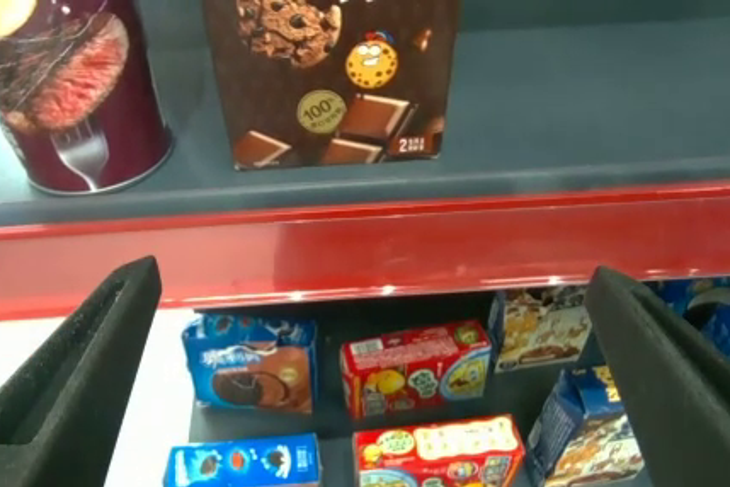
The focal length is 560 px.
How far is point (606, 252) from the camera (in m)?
0.23
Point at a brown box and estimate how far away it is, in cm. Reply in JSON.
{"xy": [329, 77], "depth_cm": 20.1}
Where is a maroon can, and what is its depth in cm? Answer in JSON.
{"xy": [63, 85], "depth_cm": 19.8}
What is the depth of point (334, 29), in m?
0.19
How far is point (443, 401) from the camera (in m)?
0.58
